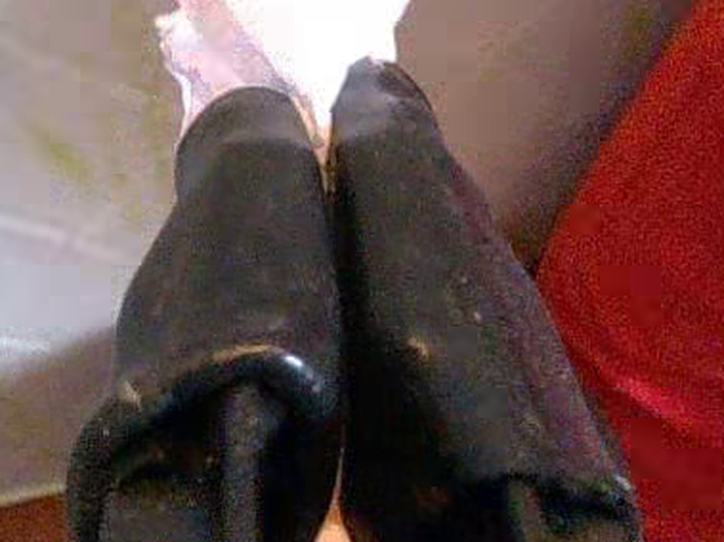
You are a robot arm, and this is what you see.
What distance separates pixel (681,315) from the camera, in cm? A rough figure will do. 36
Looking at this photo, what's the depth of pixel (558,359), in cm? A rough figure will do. 7
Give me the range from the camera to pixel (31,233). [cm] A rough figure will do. 33
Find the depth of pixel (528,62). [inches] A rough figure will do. 13
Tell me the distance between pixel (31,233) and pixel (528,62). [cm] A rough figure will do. 22
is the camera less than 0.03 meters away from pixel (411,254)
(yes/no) no
